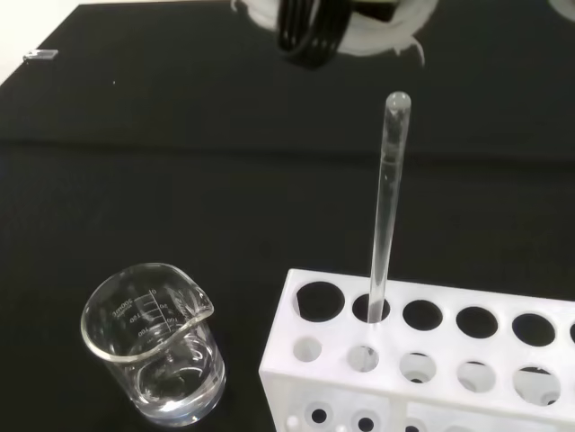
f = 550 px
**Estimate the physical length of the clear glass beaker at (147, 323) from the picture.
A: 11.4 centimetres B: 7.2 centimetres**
A

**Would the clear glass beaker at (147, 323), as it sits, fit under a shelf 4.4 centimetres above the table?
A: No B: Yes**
A

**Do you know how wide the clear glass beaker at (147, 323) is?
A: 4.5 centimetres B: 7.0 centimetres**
B

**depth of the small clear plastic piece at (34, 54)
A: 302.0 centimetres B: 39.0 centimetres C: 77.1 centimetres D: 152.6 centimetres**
C

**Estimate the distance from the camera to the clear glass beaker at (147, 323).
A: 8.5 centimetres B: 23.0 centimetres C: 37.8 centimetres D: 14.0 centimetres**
C

